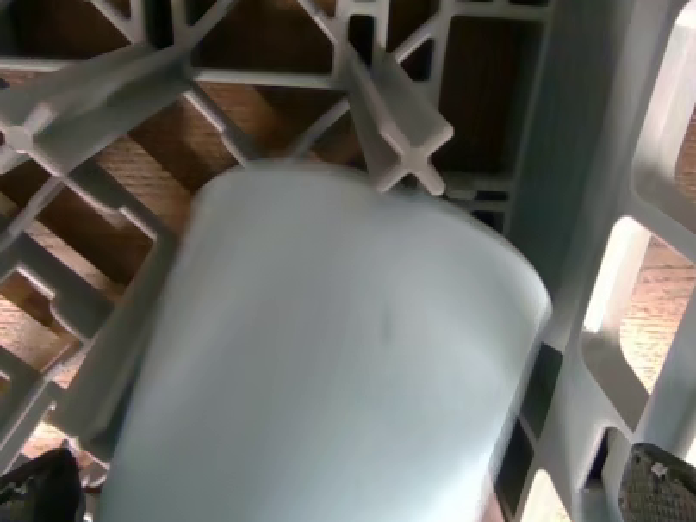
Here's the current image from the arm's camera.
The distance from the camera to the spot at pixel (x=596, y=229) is 4.7 inches.
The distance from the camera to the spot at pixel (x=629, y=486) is 3.6 inches.
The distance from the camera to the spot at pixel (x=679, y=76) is 3.9 inches.
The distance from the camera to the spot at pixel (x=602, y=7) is 4.7 inches.
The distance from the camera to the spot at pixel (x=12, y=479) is 3.1 inches.
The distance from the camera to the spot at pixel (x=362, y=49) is 5.7 inches.
